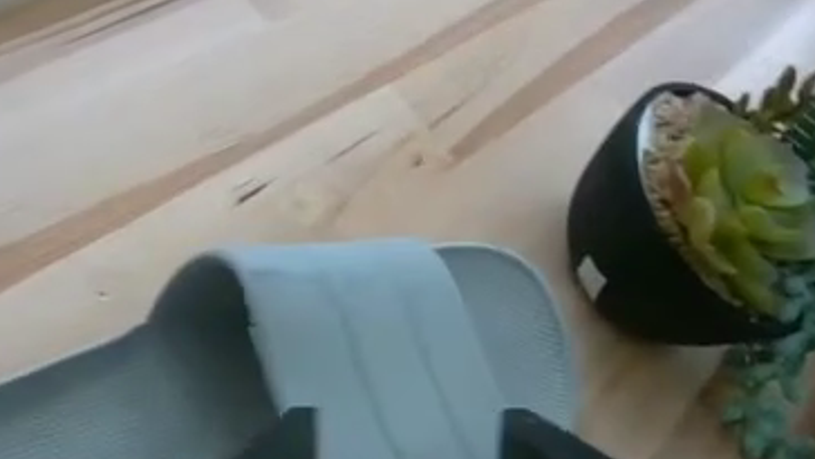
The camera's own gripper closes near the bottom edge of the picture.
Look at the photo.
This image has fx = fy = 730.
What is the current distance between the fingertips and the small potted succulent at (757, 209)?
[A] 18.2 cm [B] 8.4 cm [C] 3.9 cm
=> [A] 18.2 cm
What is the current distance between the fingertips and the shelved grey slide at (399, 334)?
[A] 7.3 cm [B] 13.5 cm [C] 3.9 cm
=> [A] 7.3 cm
